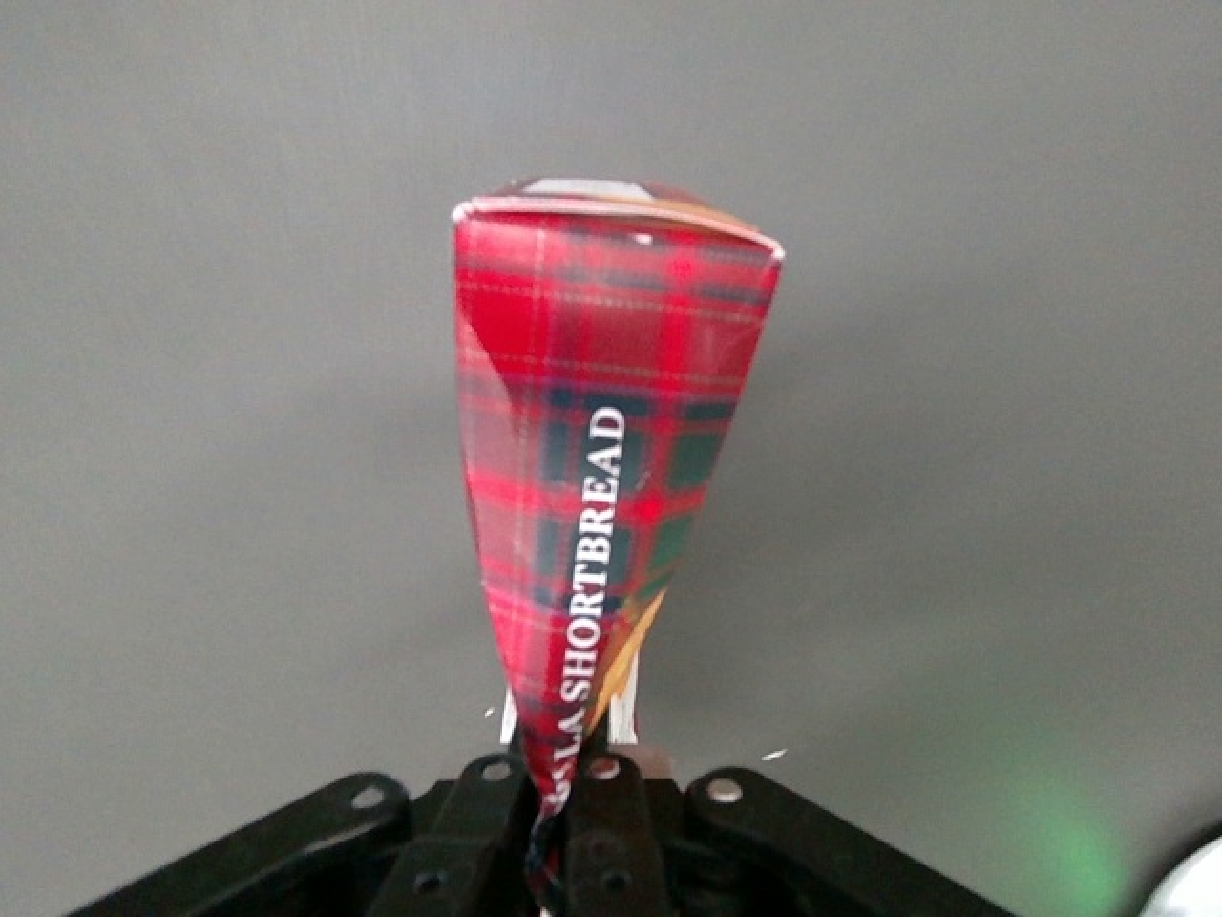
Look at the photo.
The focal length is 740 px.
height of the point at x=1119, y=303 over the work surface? About 0 millimetres.
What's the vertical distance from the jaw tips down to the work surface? About 165 millimetres.
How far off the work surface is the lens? About 301 millimetres.
